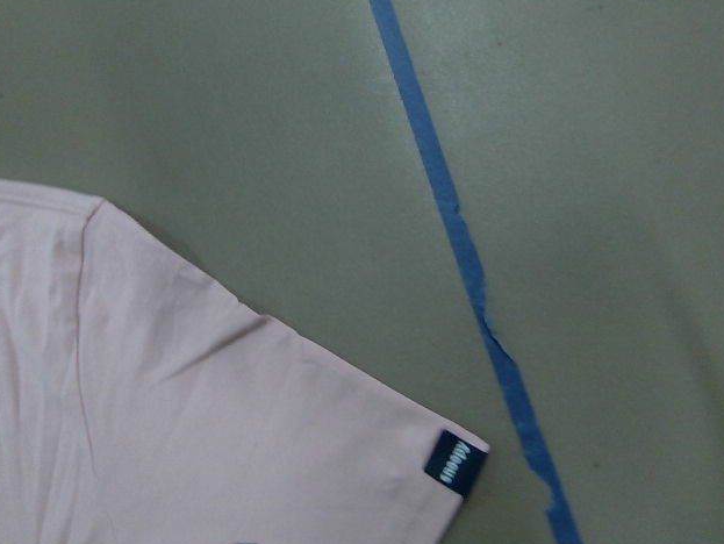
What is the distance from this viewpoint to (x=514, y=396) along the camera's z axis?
23.1cm

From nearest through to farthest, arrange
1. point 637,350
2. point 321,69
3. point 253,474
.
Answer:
point 637,350 → point 253,474 → point 321,69

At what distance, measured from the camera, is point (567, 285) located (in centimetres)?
23.3

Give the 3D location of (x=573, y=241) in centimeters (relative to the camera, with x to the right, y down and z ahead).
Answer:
(9.2, -1.3, 23.5)

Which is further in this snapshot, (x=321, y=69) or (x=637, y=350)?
(x=321, y=69)

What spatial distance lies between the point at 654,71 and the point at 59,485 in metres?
0.338

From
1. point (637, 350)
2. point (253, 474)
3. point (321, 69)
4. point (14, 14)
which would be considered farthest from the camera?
point (14, 14)

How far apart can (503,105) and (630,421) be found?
148 millimetres

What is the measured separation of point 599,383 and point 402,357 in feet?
0.272

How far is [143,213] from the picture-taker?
0.903 ft

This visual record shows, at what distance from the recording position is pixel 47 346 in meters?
0.273

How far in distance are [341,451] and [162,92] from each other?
20.4cm

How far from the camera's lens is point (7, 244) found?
0.941 feet

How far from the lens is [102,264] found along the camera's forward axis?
0.275 meters

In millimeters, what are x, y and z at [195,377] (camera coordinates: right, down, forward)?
(-80, 51, 258)

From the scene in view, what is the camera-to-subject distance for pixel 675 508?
215 millimetres

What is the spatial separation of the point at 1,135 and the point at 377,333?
23.8 cm

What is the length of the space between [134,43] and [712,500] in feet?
1.140

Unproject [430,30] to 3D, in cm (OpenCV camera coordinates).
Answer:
(3.3, -11.7, 25.9)

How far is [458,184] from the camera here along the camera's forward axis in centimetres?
24.7

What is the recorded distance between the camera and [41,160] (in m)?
0.291

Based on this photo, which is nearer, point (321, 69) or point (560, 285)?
point (560, 285)

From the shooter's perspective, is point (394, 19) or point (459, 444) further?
point (394, 19)
